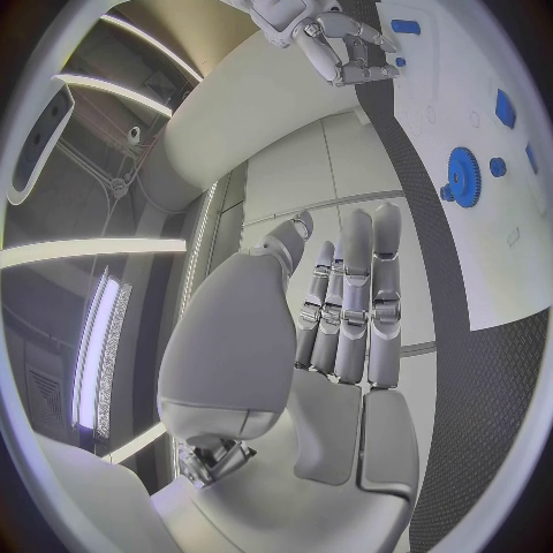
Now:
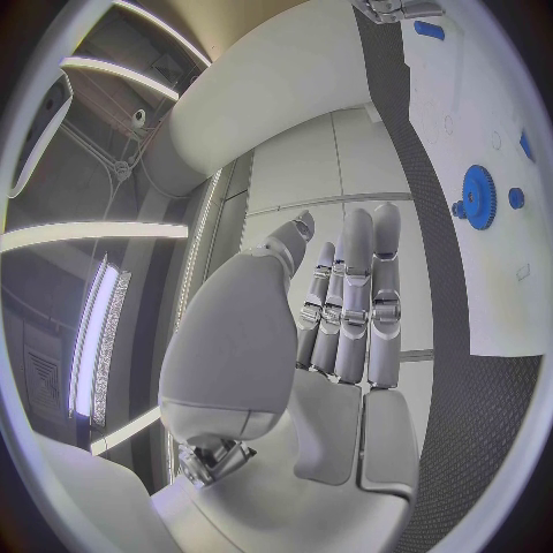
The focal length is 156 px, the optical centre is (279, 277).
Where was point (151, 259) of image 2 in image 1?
[150, 275]
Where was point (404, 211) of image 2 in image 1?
[398, 208]
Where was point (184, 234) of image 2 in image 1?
[182, 248]
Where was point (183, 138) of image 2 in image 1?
[178, 153]
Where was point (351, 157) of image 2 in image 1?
[343, 160]
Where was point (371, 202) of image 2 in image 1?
[367, 202]
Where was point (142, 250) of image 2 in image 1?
[141, 266]
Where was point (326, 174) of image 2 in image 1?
[320, 179]
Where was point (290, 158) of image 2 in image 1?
[284, 166]
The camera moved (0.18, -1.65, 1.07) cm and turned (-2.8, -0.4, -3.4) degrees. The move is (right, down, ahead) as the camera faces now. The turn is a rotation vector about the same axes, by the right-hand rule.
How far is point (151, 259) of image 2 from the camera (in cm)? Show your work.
Same point in image 1: (150, 275)
Lens distortion: too large to triangulate
Depth ≈ 142.1 cm
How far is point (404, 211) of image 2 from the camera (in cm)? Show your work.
Same point in image 1: (398, 208)
Lens distortion: too large to triangulate
Depth ≈ 82.5 cm
